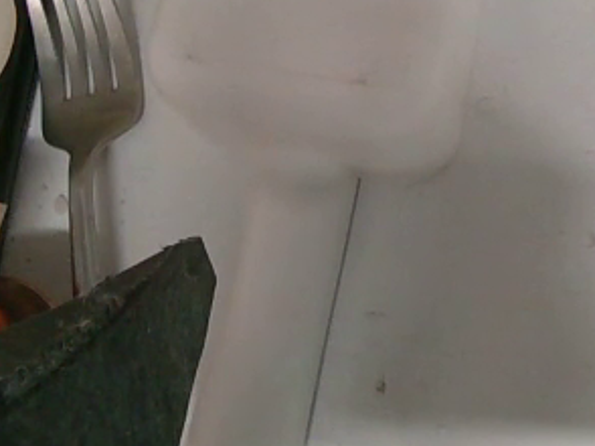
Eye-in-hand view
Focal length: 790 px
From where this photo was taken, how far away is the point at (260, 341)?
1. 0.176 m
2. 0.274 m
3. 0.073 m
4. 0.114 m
1. 0.176 m

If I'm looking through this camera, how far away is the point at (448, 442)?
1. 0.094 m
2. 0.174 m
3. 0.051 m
2. 0.174 m

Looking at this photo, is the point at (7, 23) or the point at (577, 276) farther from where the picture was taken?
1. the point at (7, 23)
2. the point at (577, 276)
1. the point at (7, 23)

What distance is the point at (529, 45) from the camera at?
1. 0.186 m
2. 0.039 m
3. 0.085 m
1. 0.186 m

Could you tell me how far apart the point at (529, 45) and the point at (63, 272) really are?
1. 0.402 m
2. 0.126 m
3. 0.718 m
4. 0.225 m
2. 0.126 m

